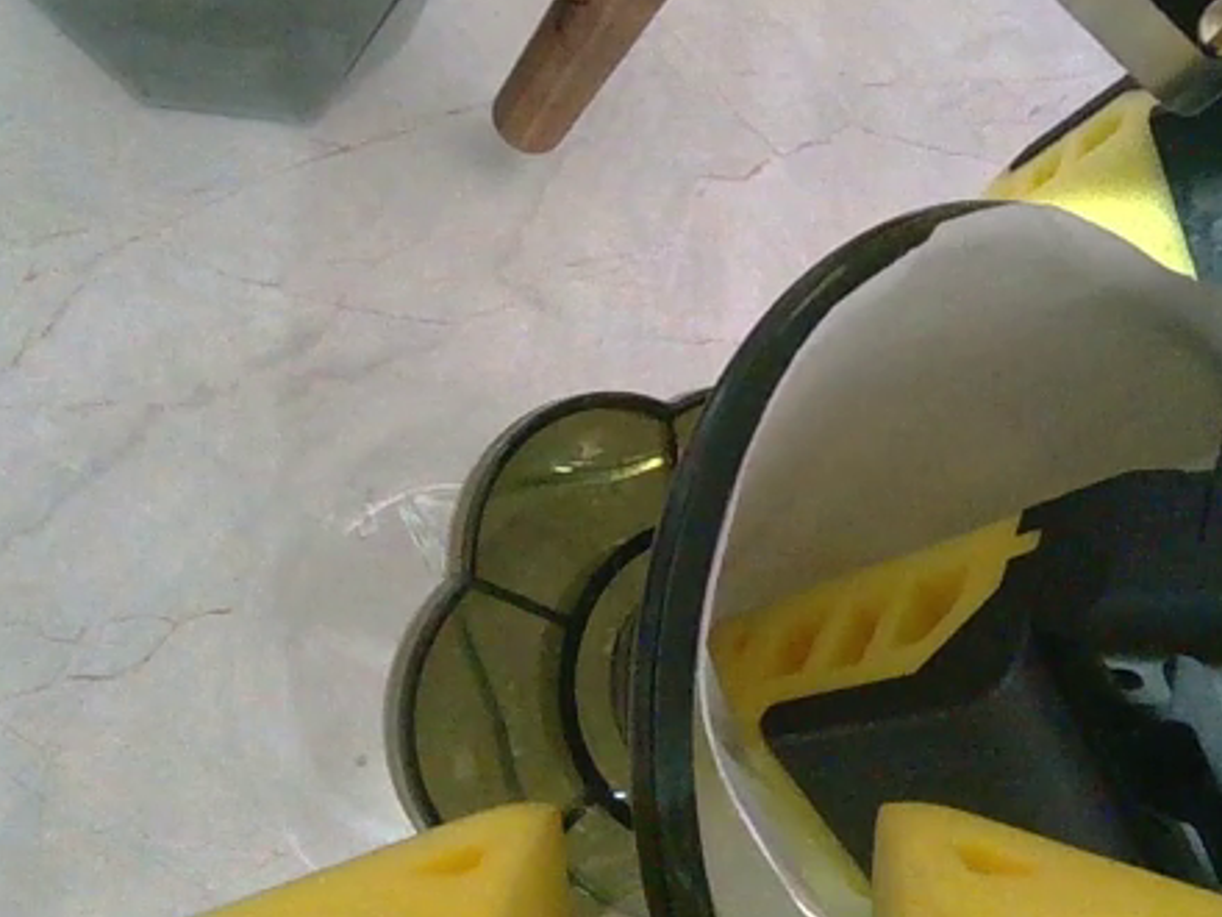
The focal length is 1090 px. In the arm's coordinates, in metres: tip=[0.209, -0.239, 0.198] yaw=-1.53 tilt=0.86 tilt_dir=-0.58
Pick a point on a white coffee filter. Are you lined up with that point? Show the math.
White coffee filter: at (953, 376)
Going straight down, the gripper lands at: (720, 861)
Gap right in the picture ≈ 0.037 m
Gap up in the picture ≈ 0.050 m
Picture right, in the arm's axes = (cos(yaw), sin(yaw)) = (cos(-1.53), sin(-1.53)) = (0.041, -0.999)
Picture up, in the arm's axes = (-sin(yaw), cos(yaw)) = (0.999, 0.041)
Move = gap right * picture right + gap up * picture up = 0.037 * (0.041, -0.999) + 0.050 * (0.999, 0.041) = (0.051, -0.035) m
New position = tip + move = (0.209, -0.239) + (0.051, -0.035) = (0.260, -0.274) m
Distance to move = sqrt(0.051^2 + (-0.035)^2) = 0.062 m
Lined up (within 0.02 m)? 0.062 >= 0.02, so no
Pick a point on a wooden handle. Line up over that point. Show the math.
Wooden handle: at (576, 12)
Going straight down, the gripper lands at: (720, 861)
Gap right in the picture ≈ 0.036 m (as if seen from straight overhead; perspective puts the point's pixel left of the landing spot)
Gap up in the picture ≈ 0.154 m
Picture right, in the arm's axes = (cos(yaw), sin(yaw)) = (cos(-1.53), sin(-1.53)) = (0.041, -0.999)
Picture up, in the arm's axes = (-sin(yaw), cos(yaw)) = (0.999, 0.041)
Move = gap right * picture right + gap up * picture up = 0.036 * (0.041, -0.999) + 0.154 * (0.999, 0.041) = (0.155, -0.030) m
New position = tip + move = (0.209, -0.239) + (0.155, -0.030) = (0.364, -0.269) m
Distance to move = sqrt(0.155^2 + (-0.030)^2) = 0.158 m
Lined up to begin with (within 0.02 m)? 0.158 >= 0.02, so no
